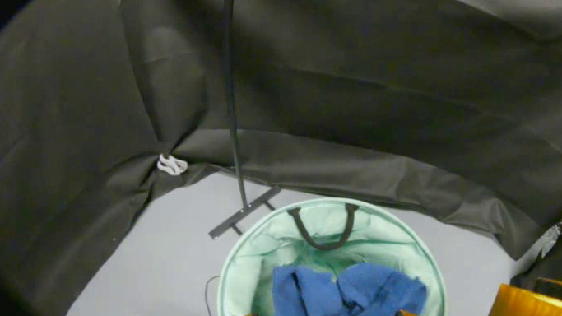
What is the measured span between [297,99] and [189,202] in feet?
1.737

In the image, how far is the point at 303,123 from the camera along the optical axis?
0.753 m

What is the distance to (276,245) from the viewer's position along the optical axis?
1.418 feet

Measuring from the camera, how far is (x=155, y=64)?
70.6 cm

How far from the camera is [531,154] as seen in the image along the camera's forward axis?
49.9cm

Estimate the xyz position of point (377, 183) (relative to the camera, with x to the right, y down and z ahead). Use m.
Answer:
(0.291, 0.082, 0.755)

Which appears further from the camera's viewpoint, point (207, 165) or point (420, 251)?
point (207, 165)

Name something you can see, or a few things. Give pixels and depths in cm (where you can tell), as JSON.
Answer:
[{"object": "blue knitted garment", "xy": [341, 312]}, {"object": "round mint-green laundry hamper", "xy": [299, 233], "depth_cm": 42.8}, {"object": "thin black stand pole", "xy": [229, 53], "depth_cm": 46.5}]

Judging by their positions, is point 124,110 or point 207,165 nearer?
point 124,110

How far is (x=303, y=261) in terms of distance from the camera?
475 mm

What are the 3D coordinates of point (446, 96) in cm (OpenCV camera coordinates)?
(38.5, -19.0, 53.6)

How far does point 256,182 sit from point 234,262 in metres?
0.539

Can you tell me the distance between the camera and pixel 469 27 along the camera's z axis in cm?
39.6

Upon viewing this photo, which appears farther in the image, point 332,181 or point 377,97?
point 332,181

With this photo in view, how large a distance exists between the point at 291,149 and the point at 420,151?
38.8 centimetres

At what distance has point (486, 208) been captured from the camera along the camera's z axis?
0.658 metres

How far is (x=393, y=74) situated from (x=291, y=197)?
53.0 cm

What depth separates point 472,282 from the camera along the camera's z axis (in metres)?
0.576
